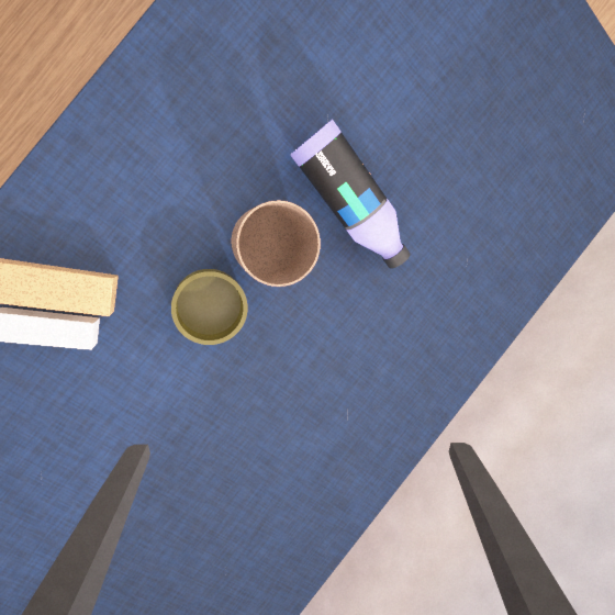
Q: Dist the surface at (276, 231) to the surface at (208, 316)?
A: ~12.4 cm
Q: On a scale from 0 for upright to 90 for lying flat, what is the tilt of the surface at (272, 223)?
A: ~90°
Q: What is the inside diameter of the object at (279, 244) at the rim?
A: ~7.8 cm
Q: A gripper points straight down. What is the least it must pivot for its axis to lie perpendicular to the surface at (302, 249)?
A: ~88°
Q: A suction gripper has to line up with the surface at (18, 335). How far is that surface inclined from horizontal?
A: ~0°
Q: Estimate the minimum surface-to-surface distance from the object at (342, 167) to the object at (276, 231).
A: ~3.7 cm
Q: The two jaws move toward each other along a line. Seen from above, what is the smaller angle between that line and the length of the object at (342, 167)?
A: ~50°
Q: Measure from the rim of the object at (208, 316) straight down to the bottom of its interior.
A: ~2.7 cm
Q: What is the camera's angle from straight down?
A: ~18°
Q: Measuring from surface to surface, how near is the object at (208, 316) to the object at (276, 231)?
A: ~1.5 cm
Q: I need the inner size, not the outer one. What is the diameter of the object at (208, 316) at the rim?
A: ~6.9 cm
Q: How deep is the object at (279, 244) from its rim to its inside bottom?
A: ~7.8 cm
